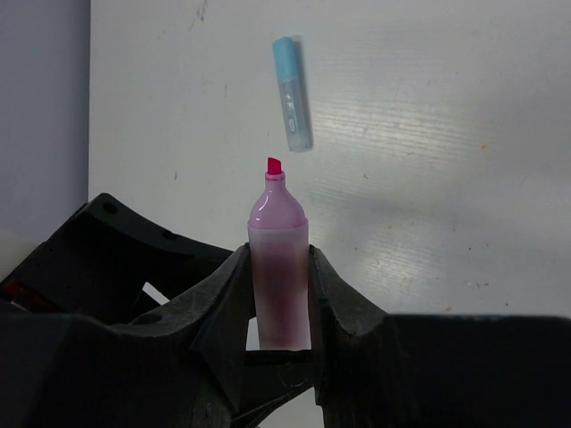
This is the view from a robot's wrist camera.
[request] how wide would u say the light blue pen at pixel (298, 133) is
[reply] 2.3 centimeters
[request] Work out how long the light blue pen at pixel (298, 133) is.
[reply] 11.9 centimeters
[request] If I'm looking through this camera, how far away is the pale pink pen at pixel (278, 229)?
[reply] 13.2 centimeters
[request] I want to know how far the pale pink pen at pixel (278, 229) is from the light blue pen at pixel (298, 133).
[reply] 25.8 centimeters
